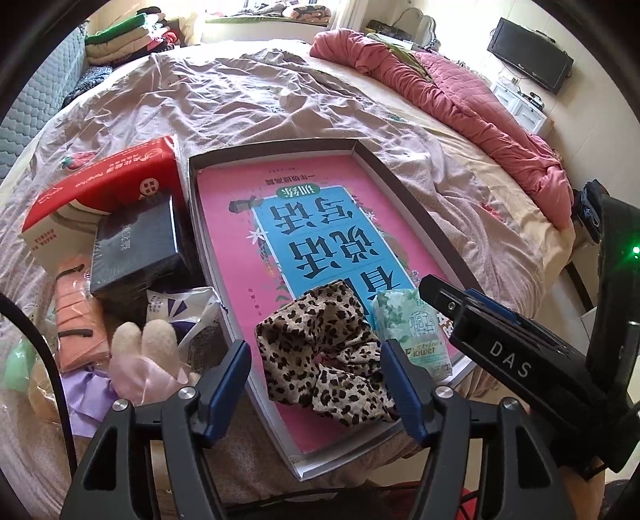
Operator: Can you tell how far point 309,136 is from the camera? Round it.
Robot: 0.34 m
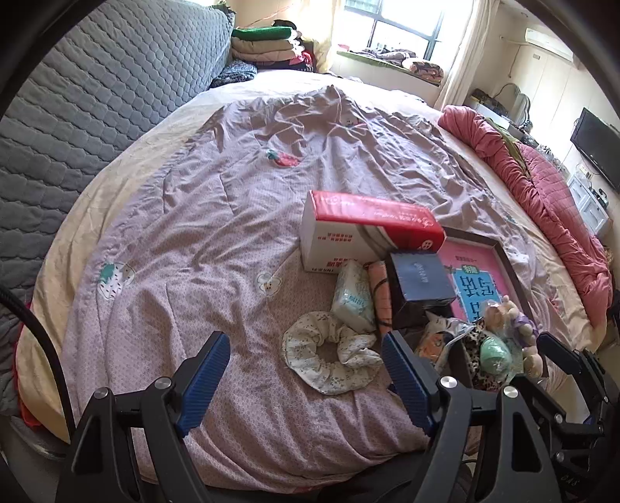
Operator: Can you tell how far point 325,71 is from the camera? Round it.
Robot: 1.79 m
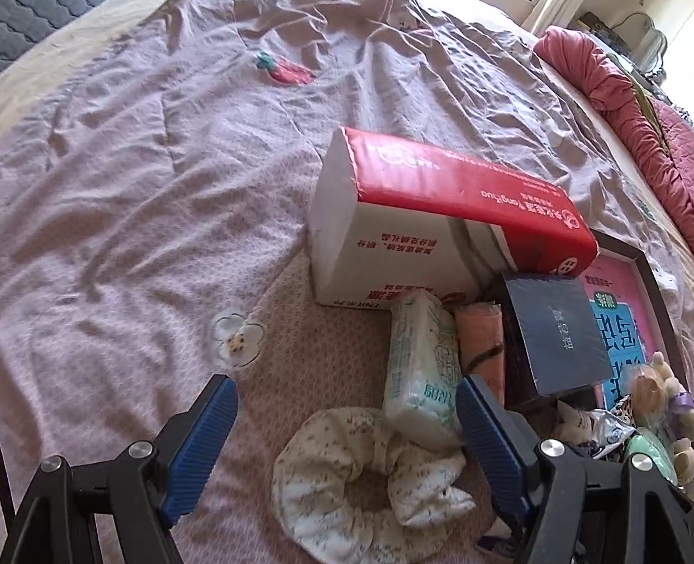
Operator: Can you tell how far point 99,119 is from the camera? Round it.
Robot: 0.21 m
